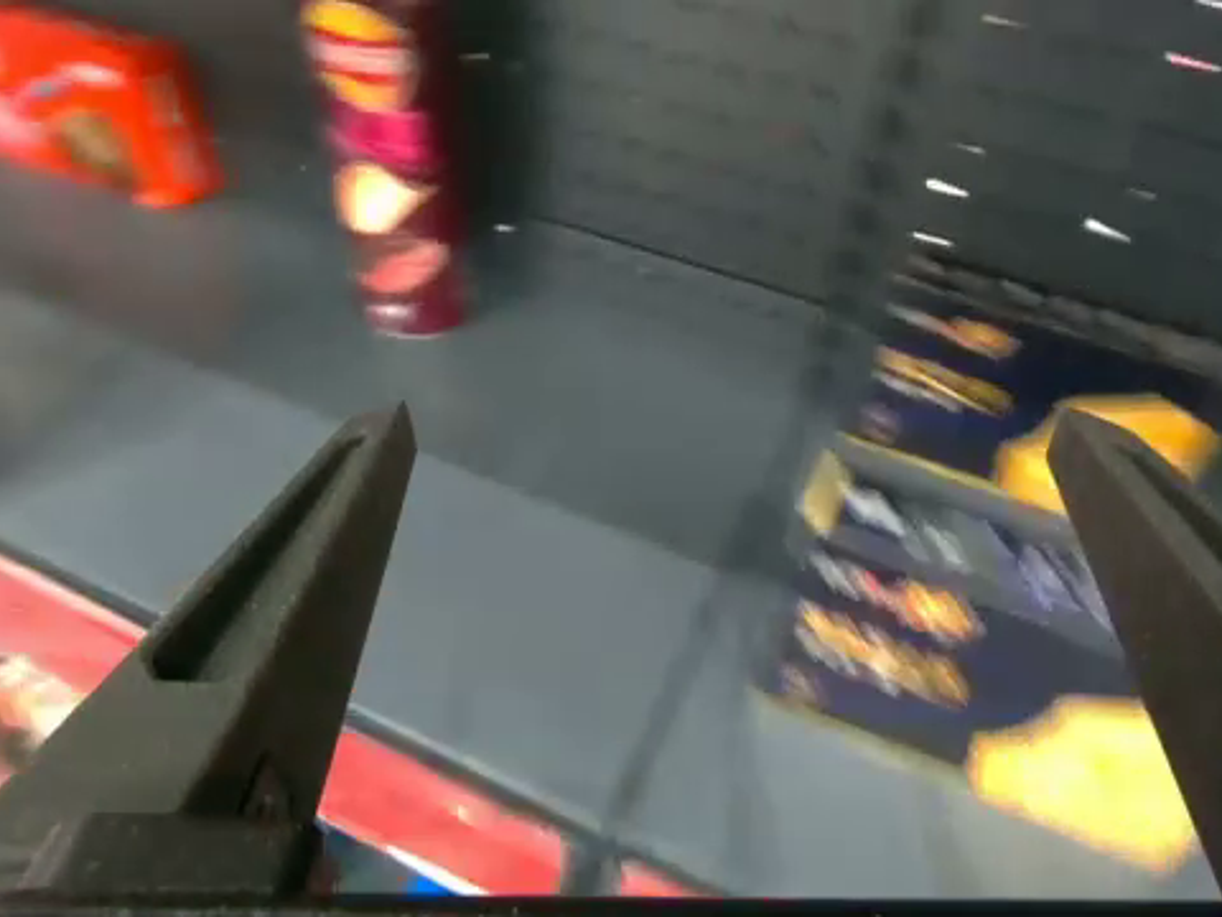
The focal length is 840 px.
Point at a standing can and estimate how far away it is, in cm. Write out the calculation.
Position in the image: (390, 166)
Endpoints: (335, 171), (457, 158)
Size in the image = sqrt((457 - 335)^2 + (171 - 158)^2) = 123 px
True size ≈ 6.1 cm
Distance = focal length * true size / size in the image = 840 * 6.1 / 123 = 41.7 cm
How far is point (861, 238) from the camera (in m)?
0.44
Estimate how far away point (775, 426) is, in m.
0.47
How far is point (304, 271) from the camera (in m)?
0.51
